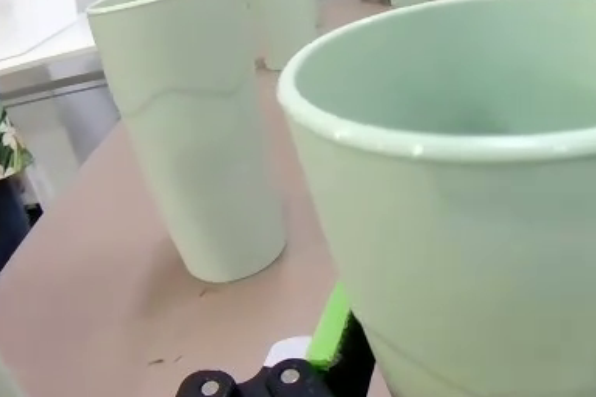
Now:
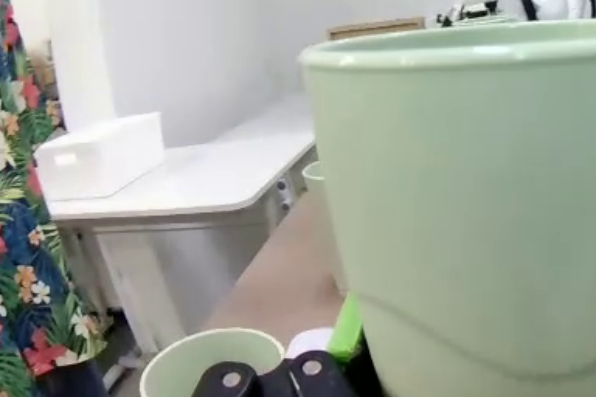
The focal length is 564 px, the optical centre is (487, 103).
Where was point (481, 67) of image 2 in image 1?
moved
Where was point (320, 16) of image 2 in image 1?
out of view
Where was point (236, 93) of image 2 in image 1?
out of view
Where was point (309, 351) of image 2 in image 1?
on the gripper
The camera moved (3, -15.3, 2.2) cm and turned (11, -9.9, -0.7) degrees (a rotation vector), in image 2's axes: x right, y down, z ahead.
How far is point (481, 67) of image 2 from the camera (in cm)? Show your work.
In image 1: it moved, so can't triangulate
Depth by eye ≈ 7.1 cm
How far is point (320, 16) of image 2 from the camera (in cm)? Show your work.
In image 1: out of view, so can't triangulate
Depth by eye ≈ 364.4 cm
